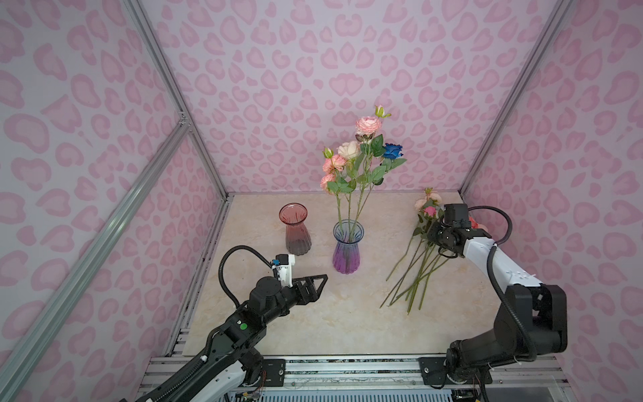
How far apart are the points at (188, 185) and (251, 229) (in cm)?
30.2
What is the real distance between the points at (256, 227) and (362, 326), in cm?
60.5
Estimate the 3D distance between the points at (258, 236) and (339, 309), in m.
0.46
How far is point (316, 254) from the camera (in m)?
1.02
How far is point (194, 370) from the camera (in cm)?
47.8
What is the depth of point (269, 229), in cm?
109.7
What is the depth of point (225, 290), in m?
0.58
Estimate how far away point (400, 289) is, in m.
0.92
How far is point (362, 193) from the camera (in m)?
0.79
